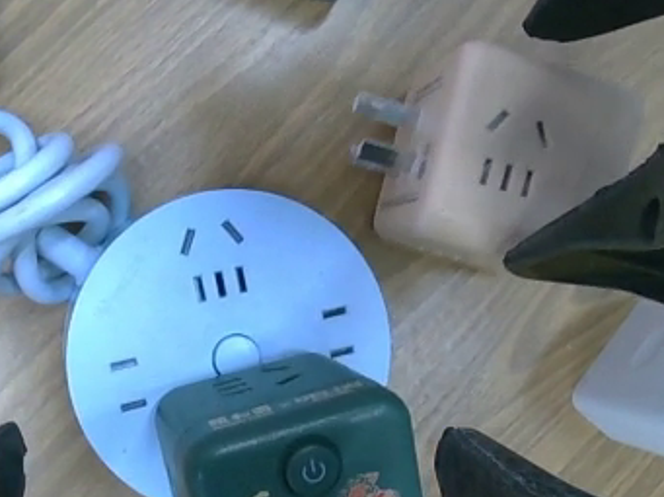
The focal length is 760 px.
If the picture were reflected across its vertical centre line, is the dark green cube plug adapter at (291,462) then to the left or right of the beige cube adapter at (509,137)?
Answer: right
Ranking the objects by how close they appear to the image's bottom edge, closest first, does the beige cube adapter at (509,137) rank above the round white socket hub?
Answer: no
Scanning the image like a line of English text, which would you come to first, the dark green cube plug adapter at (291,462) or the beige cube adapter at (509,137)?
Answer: the dark green cube plug adapter
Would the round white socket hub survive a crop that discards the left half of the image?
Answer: no
